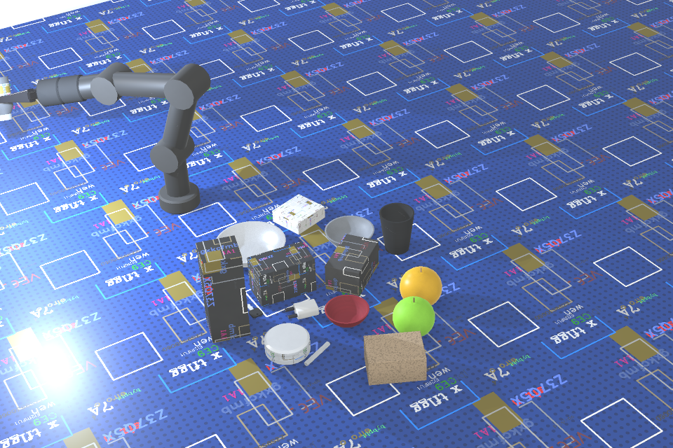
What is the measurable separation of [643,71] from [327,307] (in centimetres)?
126.8

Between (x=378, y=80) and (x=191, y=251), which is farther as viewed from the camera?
(x=378, y=80)

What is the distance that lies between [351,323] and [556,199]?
24.77 inches

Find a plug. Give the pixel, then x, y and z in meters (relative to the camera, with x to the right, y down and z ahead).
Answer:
[303,309], at (-0.063, 0.166, 2.081)

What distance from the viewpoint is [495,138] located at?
8.547 feet

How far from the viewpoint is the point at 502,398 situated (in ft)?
6.22

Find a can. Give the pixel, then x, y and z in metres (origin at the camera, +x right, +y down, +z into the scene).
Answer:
(287,344), at (-0.091, 0.221, 1.980)

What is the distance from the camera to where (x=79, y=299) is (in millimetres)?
2166

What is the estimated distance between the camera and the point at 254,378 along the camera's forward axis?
1.96 m

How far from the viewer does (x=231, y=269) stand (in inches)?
77.04

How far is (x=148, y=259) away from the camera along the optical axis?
89.18 inches

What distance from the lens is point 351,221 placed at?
7.604ft

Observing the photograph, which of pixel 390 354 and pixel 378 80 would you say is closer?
pixel 390 354

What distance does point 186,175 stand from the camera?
2.37 m

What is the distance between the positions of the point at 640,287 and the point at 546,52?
1.03 meters

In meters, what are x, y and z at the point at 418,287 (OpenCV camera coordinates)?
(0.156, 0.121, 2.055)

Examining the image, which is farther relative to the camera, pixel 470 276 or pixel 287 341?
pixel 470 276

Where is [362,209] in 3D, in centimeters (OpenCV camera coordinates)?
(5.7, -3.2, 238.4)

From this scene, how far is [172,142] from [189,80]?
0.17 meters
